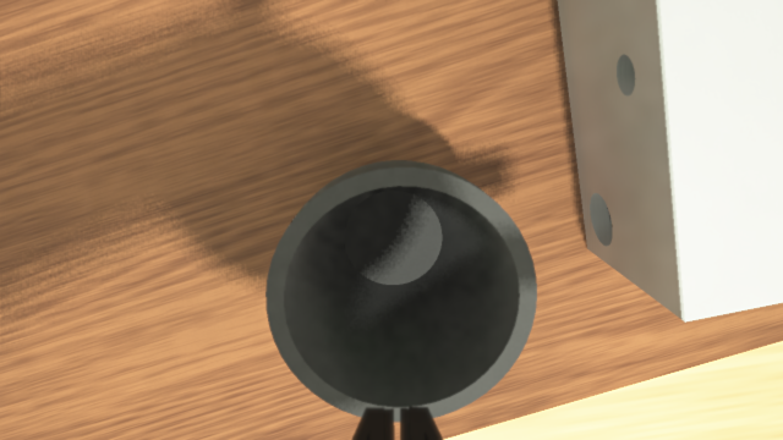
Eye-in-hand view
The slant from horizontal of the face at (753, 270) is 0°.
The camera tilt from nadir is 14°.
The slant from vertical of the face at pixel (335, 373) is 1°.
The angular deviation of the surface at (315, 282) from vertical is 12°.
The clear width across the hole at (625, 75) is 1.1 cm.
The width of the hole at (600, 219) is 1.8 cm.
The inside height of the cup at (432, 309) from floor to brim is 6.0 cm.
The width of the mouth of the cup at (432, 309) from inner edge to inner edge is 5.9 cm.
